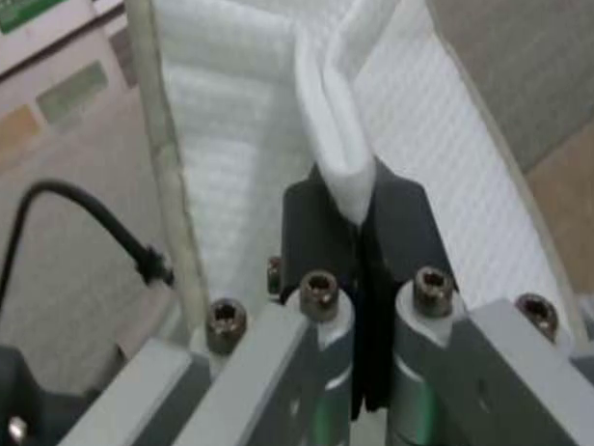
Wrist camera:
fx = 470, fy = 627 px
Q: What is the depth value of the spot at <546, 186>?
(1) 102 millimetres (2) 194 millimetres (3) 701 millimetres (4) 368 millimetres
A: (3) 701 millimetres
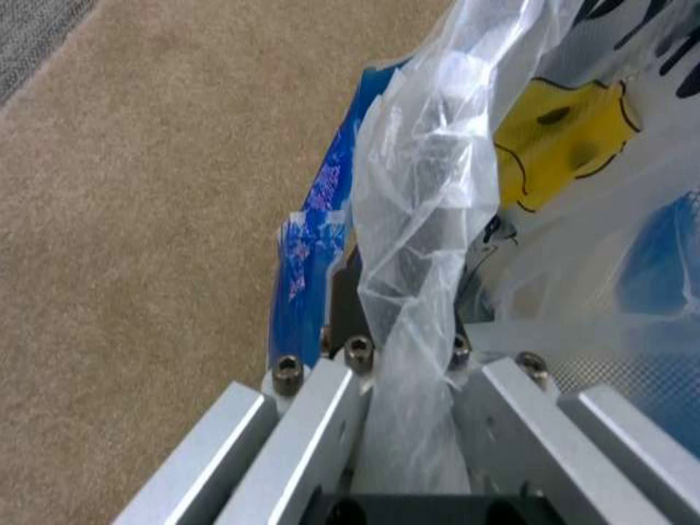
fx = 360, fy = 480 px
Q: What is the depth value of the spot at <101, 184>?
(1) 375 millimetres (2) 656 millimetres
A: (1) 375 millimetres
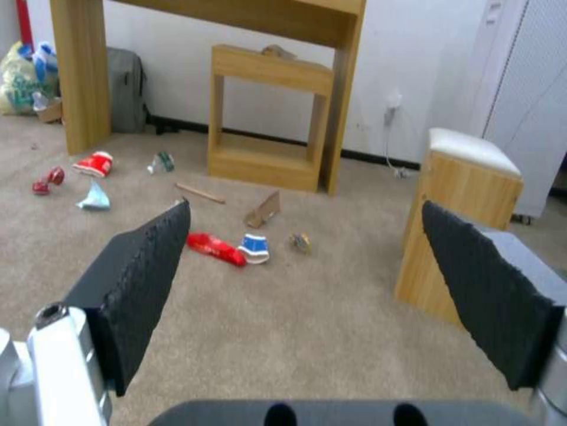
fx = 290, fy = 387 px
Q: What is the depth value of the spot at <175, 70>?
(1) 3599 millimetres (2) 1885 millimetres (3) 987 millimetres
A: (2) 1885 millimetres
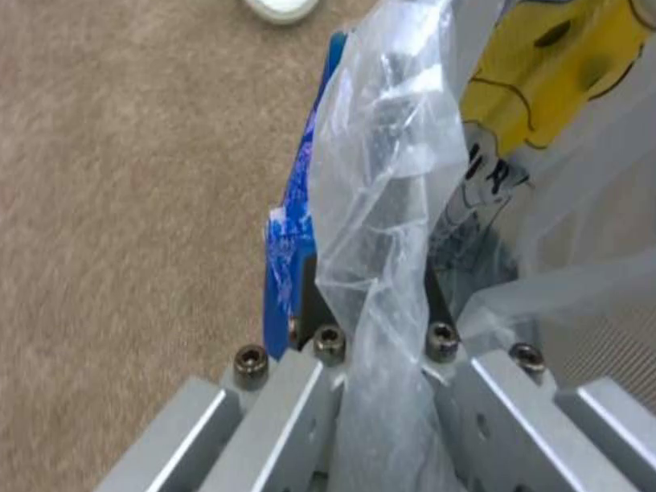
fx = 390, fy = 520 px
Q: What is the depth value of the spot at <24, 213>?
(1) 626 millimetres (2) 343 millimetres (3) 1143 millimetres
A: (2) 343 millimetres
